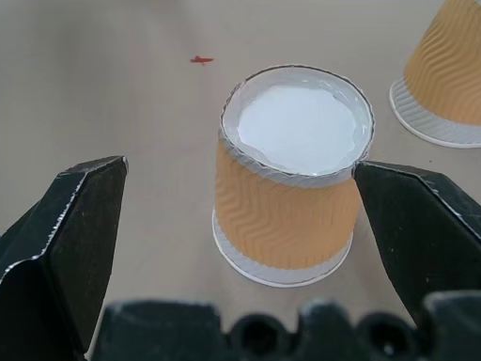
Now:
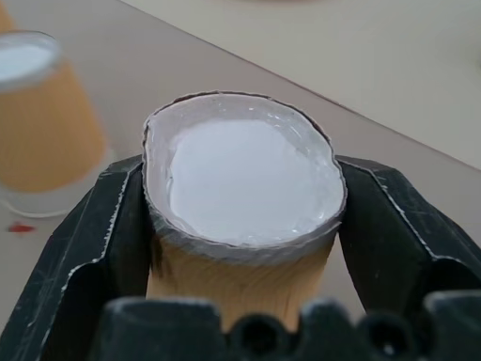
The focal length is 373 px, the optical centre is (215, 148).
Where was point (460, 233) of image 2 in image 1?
on the gripper
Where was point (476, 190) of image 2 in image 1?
out of view
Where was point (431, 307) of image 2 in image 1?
on the gripper
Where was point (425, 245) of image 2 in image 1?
on the gripper
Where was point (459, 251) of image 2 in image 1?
on the gripper
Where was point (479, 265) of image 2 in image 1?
on the gripper
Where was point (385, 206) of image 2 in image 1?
on the gripper
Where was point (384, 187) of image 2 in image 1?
on the gripper
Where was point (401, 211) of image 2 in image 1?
on the gripper
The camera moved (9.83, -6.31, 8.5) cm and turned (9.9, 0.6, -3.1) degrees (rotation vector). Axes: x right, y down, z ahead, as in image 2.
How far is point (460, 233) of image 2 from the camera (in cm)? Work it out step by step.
In image 1: it moves with the camera, so can't triangulate
Estimated depth ≈ 6.4 cm
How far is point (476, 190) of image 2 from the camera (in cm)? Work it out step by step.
In image 1: out of view, so can't triangulate
Estimated depth ≈ 22.5 cm
